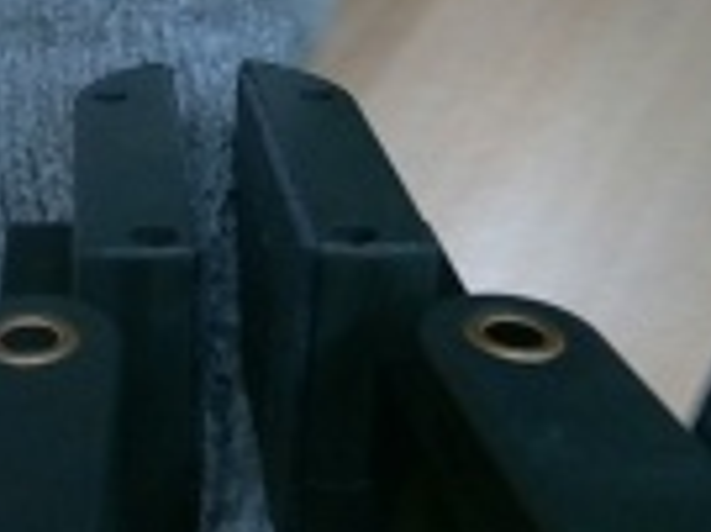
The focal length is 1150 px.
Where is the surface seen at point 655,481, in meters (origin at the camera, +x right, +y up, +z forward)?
(0.015, -0.011, 0.065)

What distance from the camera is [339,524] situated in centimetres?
8.8

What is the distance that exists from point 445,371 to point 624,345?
16.1 cm

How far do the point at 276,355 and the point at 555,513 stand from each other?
0.033 meters

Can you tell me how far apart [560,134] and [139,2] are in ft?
0.392

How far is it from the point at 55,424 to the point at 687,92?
211mm

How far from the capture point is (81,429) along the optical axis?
6.5cm

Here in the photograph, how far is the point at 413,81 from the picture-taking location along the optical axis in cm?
22.9

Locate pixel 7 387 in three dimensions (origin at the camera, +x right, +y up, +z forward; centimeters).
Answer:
(-2.1, -0.7, 6.8)

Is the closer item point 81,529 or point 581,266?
point 81,529

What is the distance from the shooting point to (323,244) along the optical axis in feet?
0.273

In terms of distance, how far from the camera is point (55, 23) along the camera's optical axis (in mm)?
139

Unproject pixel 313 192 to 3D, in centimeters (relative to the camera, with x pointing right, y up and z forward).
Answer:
(-0.4, 0.6, 9.0)

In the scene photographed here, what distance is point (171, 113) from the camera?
103 mm

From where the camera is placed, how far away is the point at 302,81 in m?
0.113

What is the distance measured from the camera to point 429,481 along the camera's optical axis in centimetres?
7.7

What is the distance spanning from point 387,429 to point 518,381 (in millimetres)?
15

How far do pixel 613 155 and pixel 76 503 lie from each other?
196mm

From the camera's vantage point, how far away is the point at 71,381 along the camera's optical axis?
0.227 ft
